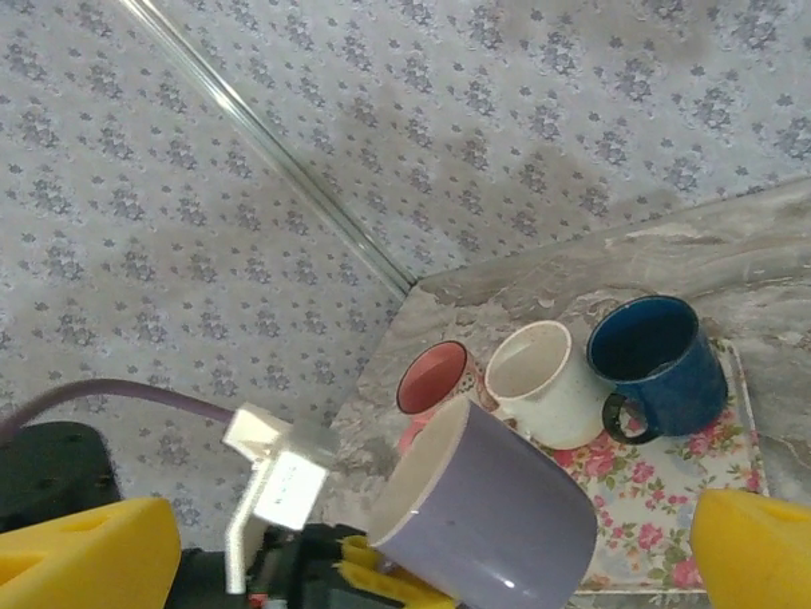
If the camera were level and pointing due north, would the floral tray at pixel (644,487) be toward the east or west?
east
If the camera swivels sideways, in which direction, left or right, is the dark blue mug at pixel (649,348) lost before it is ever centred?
left
